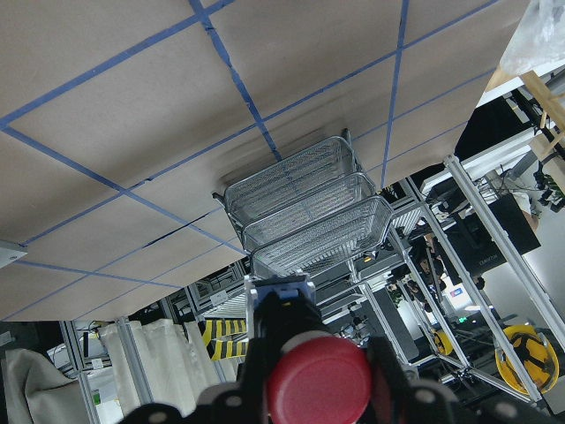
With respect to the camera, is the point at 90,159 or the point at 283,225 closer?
the point at 90,159

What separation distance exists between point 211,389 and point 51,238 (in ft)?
2.22

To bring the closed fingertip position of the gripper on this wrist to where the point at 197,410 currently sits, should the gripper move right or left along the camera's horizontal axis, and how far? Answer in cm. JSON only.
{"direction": "left", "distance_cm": 3.7}

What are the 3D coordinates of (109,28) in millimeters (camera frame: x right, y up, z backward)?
(-164, 169, -378)

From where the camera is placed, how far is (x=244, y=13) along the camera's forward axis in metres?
0.43

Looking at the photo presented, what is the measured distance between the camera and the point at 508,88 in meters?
1.14

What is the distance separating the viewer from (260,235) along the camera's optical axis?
821 mm

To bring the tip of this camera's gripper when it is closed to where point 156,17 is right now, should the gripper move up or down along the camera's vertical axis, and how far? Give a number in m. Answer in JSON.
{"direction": "up", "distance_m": 0.244}

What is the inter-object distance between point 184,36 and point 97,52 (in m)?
0.09

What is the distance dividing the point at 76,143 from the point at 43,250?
0.31 metres

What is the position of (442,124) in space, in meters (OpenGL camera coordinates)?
(0.378, 0.211, -0.988)

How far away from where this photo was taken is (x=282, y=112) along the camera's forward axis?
2.083ft

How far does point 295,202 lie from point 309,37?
30.5 centimetres

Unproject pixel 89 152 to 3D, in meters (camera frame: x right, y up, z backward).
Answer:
(-0.253, 0.076, -0.525)

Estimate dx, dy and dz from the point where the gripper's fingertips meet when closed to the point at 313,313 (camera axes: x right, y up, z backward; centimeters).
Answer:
(0.0, 1.6, -1.1)

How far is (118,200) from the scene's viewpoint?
667mm

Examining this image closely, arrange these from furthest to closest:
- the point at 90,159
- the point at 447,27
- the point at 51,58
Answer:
the point at 447,27, the point at 90,159, the point at 51,58

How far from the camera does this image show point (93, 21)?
0.36 meters

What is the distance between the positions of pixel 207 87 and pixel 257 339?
1.372 ft

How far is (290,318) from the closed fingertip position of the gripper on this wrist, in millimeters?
19

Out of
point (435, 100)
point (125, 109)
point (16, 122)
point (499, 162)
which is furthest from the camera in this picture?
point (499, 162)

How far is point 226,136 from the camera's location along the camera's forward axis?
0.63 meters

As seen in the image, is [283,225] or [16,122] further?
[283,225]

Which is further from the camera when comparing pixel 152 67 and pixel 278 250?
pixel 278 250

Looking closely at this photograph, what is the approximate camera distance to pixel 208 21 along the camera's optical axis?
0.42 meters

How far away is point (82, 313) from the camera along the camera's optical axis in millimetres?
1135

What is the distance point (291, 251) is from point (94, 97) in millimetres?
480
